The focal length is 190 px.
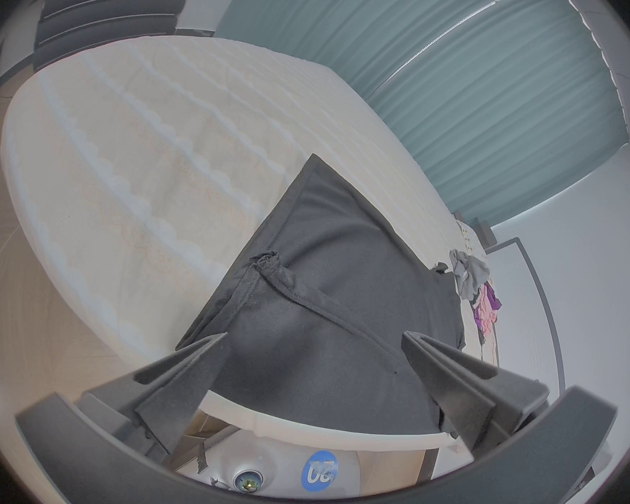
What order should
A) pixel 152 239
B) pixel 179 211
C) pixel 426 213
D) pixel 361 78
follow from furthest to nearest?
pixel 361 78 > pixel 426 213 > pixel 179 211 > pixel 152 239

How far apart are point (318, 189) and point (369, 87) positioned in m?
1.51

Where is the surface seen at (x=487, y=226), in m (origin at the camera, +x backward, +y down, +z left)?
(-1.463, -0.249, -1.746)

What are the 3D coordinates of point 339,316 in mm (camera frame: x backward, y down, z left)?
(-192, 69, -26)

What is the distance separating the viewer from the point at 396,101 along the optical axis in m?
1.11

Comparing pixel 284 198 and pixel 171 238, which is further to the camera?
pixel 284 198

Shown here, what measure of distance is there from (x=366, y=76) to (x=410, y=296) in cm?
161.0

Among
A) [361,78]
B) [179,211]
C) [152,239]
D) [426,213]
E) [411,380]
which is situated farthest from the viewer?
[361,78]

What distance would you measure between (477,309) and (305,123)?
0.97 metres

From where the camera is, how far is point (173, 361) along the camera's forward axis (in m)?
0.06

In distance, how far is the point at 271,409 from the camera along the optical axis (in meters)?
0.12

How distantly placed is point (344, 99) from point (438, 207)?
752 mm

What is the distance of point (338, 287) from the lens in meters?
0.21

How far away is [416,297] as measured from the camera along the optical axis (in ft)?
1.06

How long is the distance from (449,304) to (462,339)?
0.11 m

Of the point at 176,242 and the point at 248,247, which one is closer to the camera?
the point at 176,242

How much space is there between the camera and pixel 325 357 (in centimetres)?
16.4

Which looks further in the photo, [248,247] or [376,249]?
[376,249]

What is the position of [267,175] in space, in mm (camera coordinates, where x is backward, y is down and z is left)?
(-216, -94, 59)

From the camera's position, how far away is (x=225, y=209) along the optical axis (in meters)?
0.17

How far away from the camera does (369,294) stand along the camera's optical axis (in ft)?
0.78

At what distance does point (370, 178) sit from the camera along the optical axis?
41.0cm

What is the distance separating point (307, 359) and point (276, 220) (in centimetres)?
13.8
